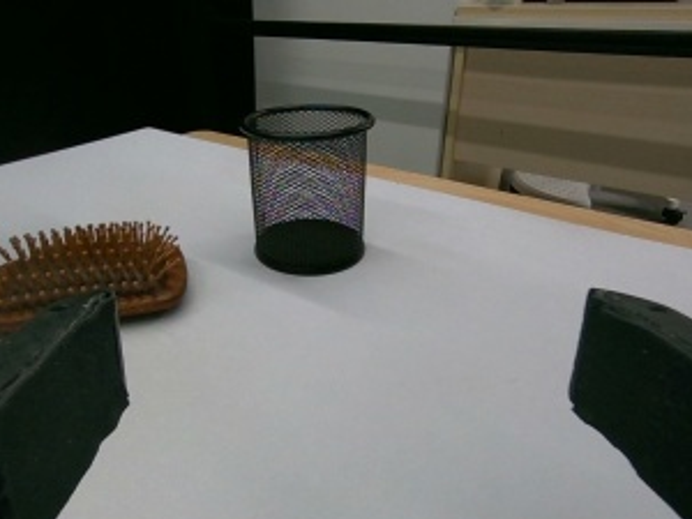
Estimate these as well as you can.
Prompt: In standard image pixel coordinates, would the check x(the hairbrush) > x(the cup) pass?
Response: no

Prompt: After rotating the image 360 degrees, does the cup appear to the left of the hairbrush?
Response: no

